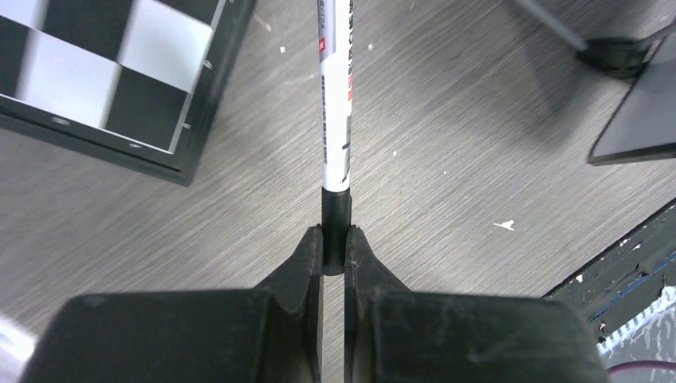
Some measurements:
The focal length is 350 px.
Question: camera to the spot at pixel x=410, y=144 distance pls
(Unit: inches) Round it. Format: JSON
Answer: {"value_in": 10}

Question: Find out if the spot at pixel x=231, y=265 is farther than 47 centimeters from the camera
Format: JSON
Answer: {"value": false}

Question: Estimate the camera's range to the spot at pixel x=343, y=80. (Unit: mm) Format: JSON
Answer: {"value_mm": 107}

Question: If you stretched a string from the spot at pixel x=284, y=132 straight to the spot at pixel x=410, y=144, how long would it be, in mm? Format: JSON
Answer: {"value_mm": 90}

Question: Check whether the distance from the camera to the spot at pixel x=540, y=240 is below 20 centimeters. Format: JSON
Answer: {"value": false}

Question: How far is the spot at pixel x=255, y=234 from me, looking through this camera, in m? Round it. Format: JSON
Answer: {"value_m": 0.24}

